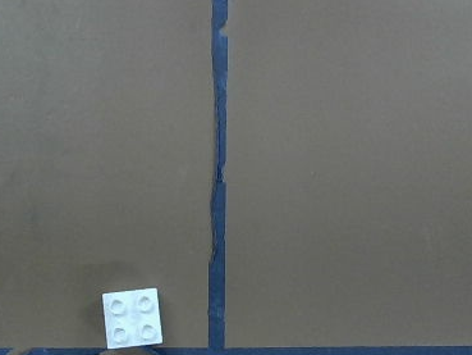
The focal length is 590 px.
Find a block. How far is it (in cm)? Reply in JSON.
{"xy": [131, 310], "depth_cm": 33.7}
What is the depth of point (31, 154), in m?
0.357
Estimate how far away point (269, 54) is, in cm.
36.3
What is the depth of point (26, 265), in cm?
35.7
